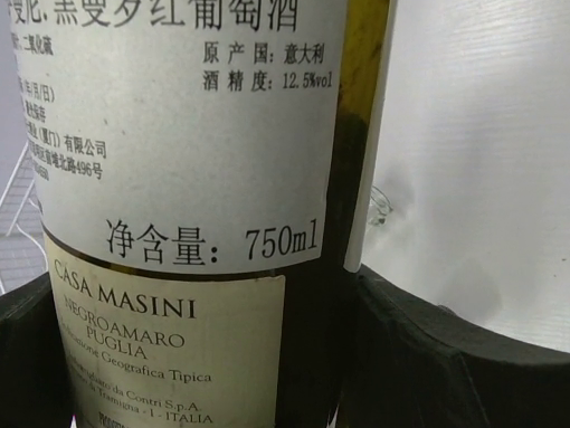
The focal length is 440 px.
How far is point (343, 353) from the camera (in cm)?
10.6
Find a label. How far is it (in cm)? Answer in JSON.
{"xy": [179, 82], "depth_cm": 6.0}
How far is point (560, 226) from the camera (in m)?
0.263
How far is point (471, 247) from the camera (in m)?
0.294
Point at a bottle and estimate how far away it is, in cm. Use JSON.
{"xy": [199, 70], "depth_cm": 6.0}
